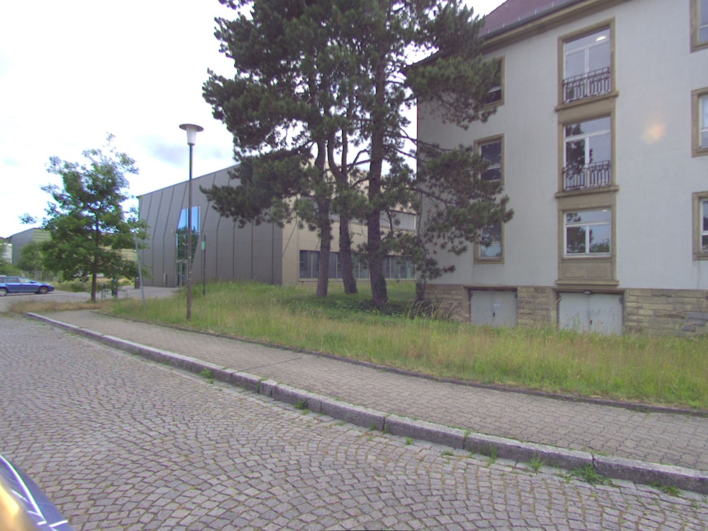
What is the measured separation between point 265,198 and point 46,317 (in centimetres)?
857

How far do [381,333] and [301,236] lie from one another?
24405mm

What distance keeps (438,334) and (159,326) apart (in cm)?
816

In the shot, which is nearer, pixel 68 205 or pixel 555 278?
pixel 555 278

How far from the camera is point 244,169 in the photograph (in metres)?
17.0

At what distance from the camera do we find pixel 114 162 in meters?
20.2

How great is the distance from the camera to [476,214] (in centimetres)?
1461

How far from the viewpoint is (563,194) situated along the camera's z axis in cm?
1746

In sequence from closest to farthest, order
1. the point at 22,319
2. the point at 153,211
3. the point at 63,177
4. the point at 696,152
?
the point at 696,152
the point at 22,319
the point at 63,177
the point at 153,211

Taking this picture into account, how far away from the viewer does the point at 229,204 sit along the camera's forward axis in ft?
61.1

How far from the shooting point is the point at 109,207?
21.2 meters

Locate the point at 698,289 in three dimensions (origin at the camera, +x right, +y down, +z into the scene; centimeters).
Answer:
(1160, 78, 1437)

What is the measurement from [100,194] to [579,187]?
69.1 feet

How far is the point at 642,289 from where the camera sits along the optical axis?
1552cm

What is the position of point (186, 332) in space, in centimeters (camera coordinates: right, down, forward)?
(-410, 160, 1103)

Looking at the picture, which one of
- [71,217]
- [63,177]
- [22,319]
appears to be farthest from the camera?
[63,177]

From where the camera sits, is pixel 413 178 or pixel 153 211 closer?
pixel 413 178

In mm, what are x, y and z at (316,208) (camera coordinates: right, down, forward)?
(-1193, -1785, 14239)

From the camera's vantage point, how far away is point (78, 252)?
1868 cm

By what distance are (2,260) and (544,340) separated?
170ft

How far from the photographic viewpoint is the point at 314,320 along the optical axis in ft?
39.2

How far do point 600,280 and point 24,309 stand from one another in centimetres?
2323
